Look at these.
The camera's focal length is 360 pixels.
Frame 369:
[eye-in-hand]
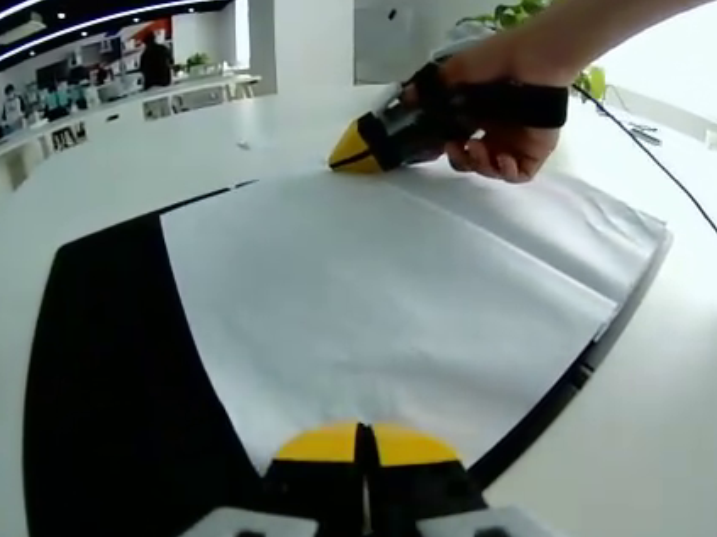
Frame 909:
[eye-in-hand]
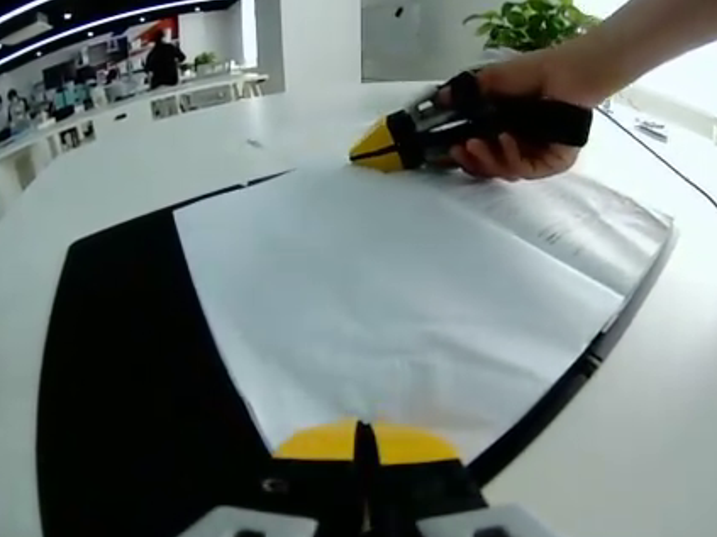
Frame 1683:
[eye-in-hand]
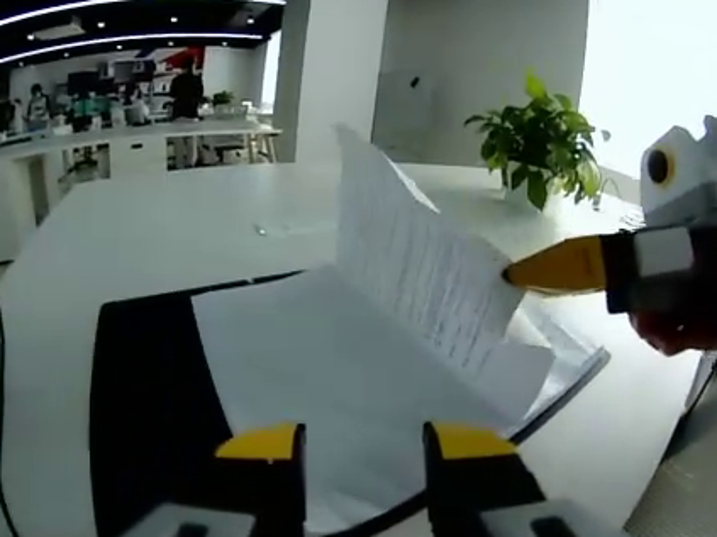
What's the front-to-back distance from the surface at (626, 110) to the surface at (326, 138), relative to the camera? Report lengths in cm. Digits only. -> 115.3
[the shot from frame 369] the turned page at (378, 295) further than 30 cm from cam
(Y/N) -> N.
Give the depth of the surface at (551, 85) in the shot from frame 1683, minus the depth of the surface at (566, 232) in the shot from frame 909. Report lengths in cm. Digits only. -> 191.7
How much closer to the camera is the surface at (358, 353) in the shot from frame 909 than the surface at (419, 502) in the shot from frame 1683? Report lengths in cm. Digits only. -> 3.5
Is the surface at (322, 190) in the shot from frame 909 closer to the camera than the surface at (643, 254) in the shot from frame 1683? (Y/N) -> N.
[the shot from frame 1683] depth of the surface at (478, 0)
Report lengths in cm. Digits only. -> 246.6
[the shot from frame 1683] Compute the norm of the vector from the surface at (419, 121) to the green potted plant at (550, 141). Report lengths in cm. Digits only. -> 265.5
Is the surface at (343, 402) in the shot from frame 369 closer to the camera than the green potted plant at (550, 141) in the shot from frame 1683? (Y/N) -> Y.
